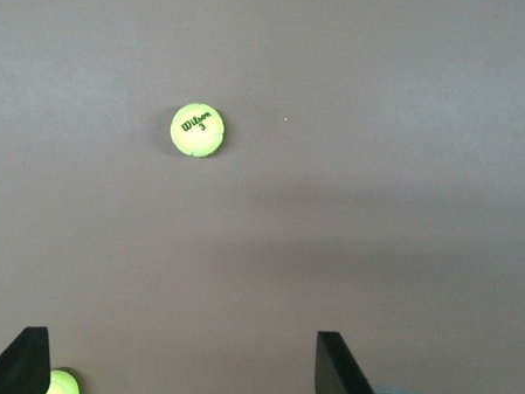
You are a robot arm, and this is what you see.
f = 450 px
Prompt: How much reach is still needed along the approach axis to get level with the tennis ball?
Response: 41.3 centimetres

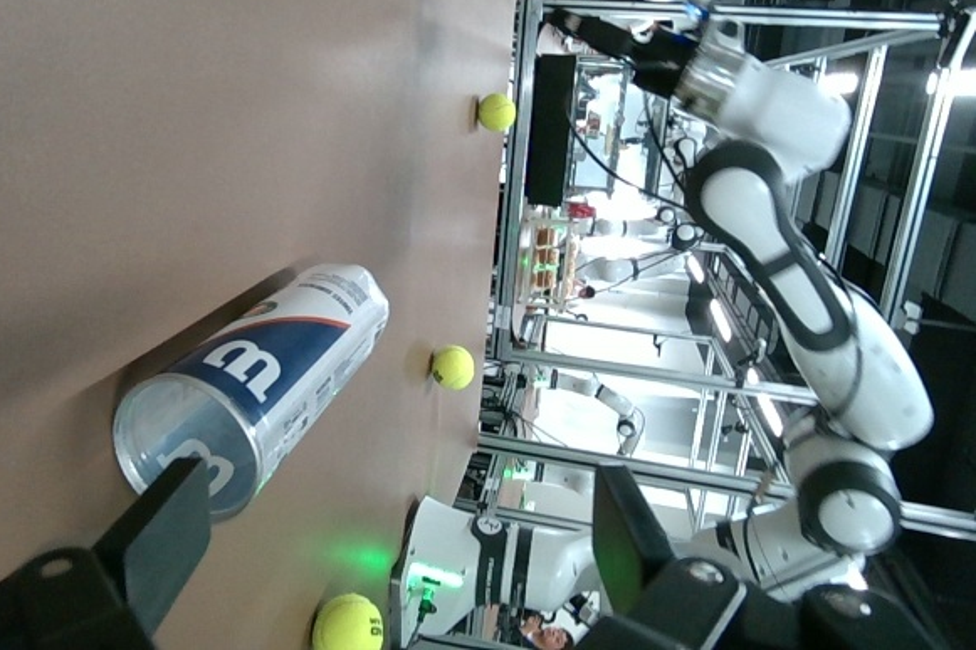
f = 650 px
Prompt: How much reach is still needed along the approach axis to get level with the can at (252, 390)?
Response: 15.2 centimetres

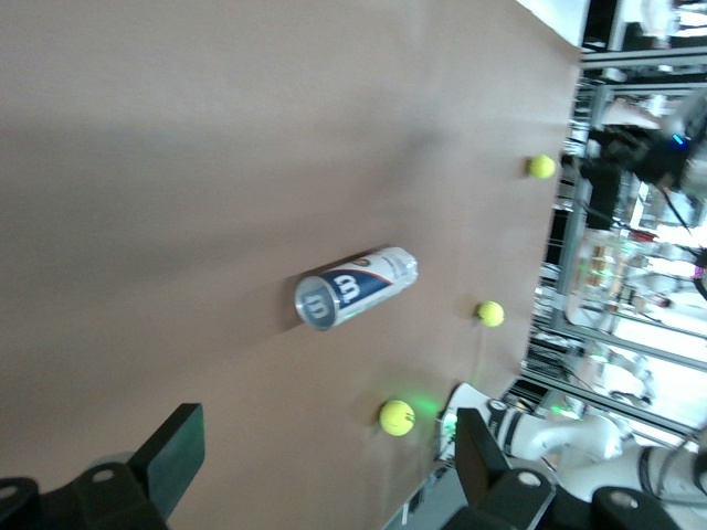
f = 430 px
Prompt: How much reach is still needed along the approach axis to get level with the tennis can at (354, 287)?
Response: 43.2 centimetres

